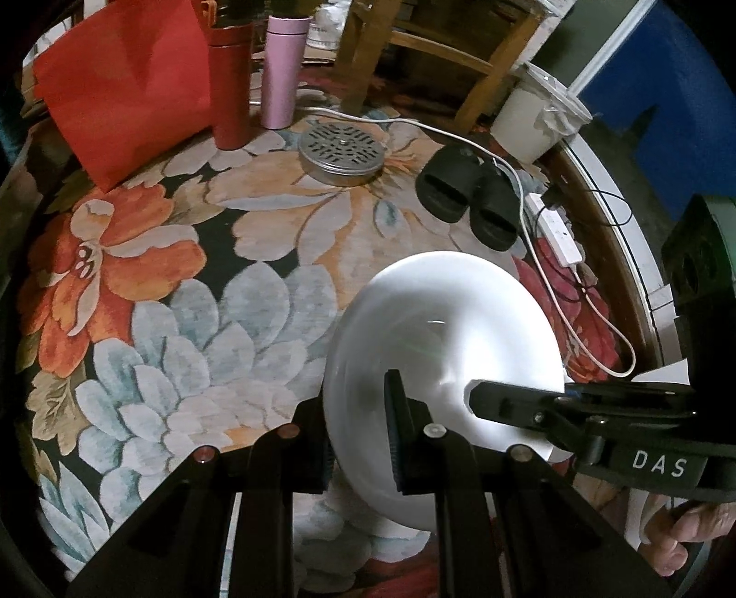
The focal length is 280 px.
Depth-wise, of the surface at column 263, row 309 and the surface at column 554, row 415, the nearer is the surface at column 554, row 415.
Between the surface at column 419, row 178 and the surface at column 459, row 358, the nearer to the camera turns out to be the surface at column 459, row 358.
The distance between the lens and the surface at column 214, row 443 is 24.3 cm.
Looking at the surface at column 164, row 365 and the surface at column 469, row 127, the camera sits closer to the surface at column 164, row 365.
